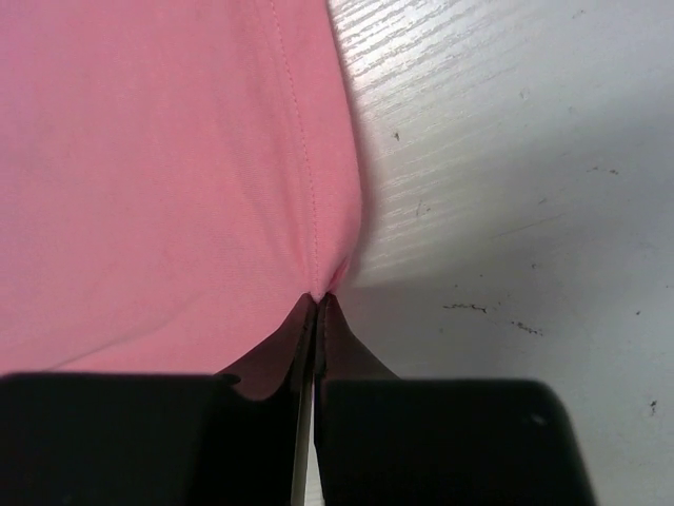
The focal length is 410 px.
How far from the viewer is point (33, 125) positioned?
168 mm

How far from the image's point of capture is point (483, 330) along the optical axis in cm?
15.3

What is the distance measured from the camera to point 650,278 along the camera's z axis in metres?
0.134

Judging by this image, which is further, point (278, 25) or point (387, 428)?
point (278, 25)

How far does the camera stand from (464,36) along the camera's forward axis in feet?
0.407

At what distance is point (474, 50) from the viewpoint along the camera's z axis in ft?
0.409

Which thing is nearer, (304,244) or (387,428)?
(387,428)

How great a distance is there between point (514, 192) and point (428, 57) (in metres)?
0.051

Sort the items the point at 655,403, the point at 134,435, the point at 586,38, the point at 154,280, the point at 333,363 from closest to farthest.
the point at 134,435, the point at 333,363, the point at 586,38, the point at 655,403, the point at 154,280

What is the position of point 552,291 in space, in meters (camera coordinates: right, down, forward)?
(0.075, 0.011, 0.142)

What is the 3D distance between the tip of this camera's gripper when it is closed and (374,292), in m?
0.022

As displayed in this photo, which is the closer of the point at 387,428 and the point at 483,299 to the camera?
the point at 387,428

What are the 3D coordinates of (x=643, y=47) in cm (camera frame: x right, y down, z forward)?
(8.6, -6.0, 11.5)

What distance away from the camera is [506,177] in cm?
13.4

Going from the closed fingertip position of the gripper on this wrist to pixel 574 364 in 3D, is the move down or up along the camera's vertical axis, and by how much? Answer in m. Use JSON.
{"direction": "down", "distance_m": 0.022}

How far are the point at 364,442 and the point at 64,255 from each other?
0.200 meters

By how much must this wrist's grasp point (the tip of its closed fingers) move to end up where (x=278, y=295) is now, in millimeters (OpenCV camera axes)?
(-18, -2, 18)

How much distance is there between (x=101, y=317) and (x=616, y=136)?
0.714ft

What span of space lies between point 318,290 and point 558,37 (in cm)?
11.2

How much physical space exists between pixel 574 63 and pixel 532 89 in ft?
0.042

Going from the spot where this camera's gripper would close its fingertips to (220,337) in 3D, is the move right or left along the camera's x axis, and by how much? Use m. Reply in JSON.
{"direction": "left", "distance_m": 0.045}

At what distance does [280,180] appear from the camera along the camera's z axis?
0.151 meters

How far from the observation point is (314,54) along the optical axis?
134mm

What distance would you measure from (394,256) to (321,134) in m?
0.050

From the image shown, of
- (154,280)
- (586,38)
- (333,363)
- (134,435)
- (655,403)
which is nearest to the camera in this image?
(134,435)

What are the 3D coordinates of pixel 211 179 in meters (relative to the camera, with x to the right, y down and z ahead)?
(-0.048, -0.030, 0.157)

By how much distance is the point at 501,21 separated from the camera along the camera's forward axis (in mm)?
121
